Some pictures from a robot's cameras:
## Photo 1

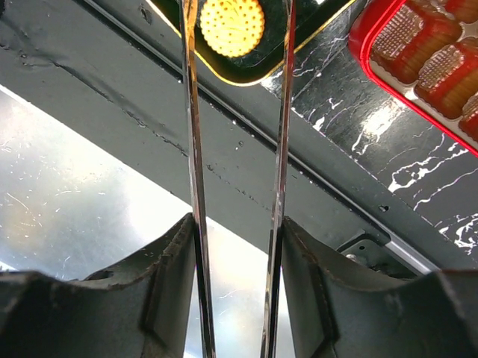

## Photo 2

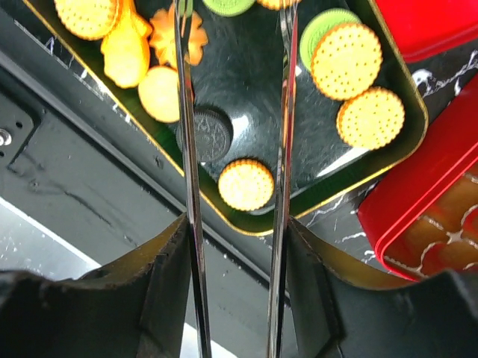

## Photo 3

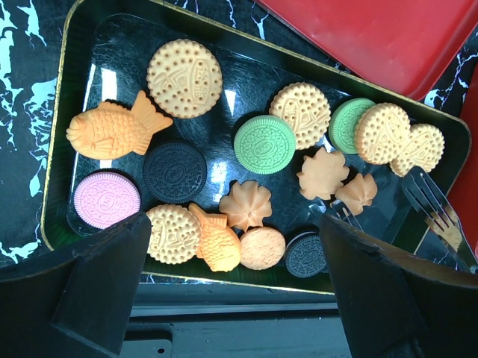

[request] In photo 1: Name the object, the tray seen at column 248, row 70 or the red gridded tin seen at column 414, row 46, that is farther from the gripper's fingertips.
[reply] red gridded tin
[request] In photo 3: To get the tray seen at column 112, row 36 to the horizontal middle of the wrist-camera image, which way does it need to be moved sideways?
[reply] right
